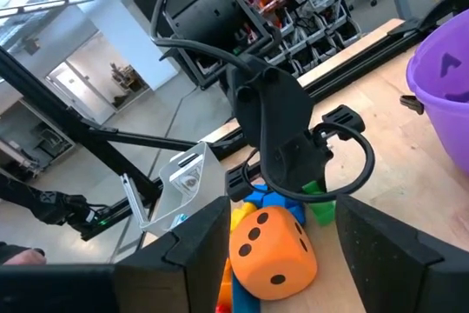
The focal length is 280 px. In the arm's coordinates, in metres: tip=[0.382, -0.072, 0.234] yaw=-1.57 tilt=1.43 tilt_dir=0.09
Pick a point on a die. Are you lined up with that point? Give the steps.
Die: pixel (271, 248)
Spot straight below the gripper: below the image
Offset right in the image ≈ -0.080 m
Offset up in the image ≈ 0.124 m
Image right, in the arm's axes = (cos(yaw), sin(yaw)) = (cos(-1.57), sin(-1.57)) = (0.001, -1.000)
Image up, in the arm's axes = (-sin(yaw), cos(yaw)) = (1.000, 0.001)
Move = offset right * image right + offset up * image up = -0.080 * (0.001, -1.000) + 0.124 * (1.000, 0.001) = (0.124, 0.080) m
Goal = tip + move = (0.382, -0.072) + (0.124, 0.080) = (0.506, 0.008) m
Distance to move = sqrt(0.124^2 + 0.080^2) = 0.148 m
Lined up (within 0.02 m)? 0.148 >= 0.02, so no
